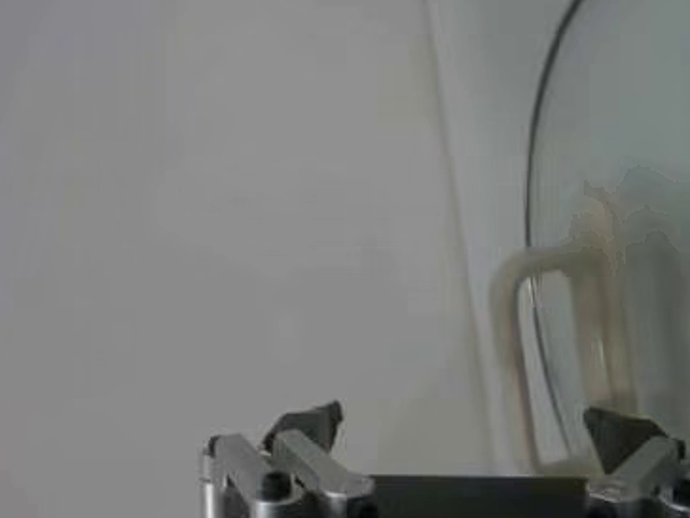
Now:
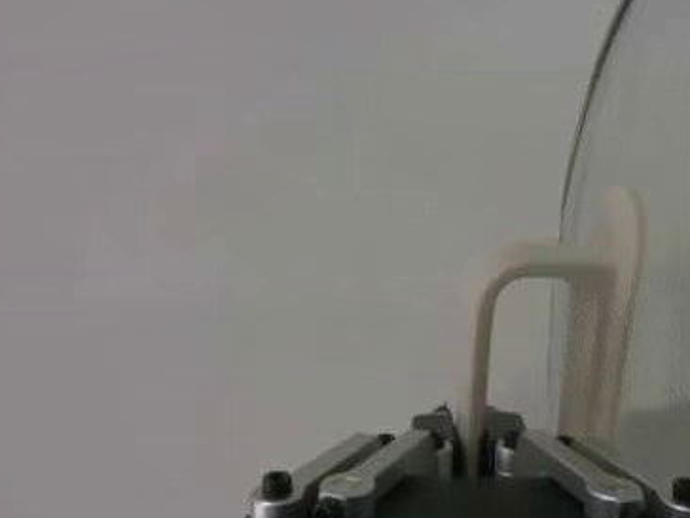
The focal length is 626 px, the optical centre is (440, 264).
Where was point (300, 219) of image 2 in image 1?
[31, 364]
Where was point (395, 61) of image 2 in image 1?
[116, 187]
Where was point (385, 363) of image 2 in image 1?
[153, 510]
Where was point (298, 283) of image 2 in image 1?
[38, 437]
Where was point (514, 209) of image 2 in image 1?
[268, 320]
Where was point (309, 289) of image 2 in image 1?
[52, 441]
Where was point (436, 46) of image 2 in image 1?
[159, 168]
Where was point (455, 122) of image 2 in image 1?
[191, 240]
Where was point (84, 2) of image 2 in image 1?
out of view
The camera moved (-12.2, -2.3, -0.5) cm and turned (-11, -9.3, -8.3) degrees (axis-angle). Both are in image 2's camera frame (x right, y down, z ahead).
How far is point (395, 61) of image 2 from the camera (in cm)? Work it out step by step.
In image 1: (116, 187)
Lens distortion: small
With the camera's turn undone = (116, 187) rotated by (11, 9.3, 8.3) degrees = (246, 31)
Parallax in x = 246 - 395 = -149 px
Pixels from centre = 246 - 440 = -194 px
Depth = (focal length * move right - pixels from centre * move ahead) / parallax = (626 * (-12.2) - (-194) * (-0.5)) / (-149) = (-7637.2 - 97) / (-149) = -7734.2 / (-149) = 51.9 cm
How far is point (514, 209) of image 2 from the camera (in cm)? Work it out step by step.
In image 1: (268, 320)
Lens distortion: small
With the camera's turn undone = (268, 320) rotated by (11, 9.3, 8.3) degrees = (375, 182)
Parallax in x = 375 - 514 = -139 px
Pixels from centre = 375 - 440 = -65 px
Depth = (focal length * move right - pixels from centre * move ahead) / parallax = (626 * (-12.2) - (-65) * (-0.5)) / (-139) = (-7637.2 - 32.5) / (-139) = -7669.7 / (-139) = 55.2 cm
